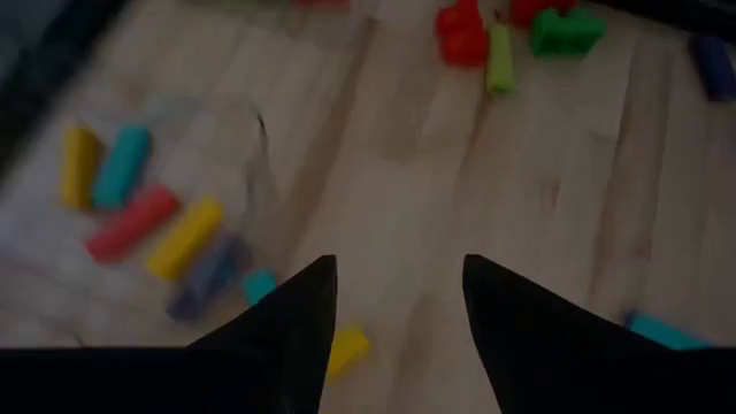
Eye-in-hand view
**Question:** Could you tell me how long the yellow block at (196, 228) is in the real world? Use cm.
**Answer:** Around 7.4 centimetres.

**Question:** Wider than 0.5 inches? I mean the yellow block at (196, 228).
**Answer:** Yes.

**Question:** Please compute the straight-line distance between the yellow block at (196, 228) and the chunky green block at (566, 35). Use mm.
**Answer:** Around 395 millimetres.

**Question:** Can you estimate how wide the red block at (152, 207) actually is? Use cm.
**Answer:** Around 2.6 centimetres.

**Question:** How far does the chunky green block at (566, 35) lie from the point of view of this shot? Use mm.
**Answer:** Around 370 millimetres.

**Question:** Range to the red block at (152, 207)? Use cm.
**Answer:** Around 31.0 centimetres.

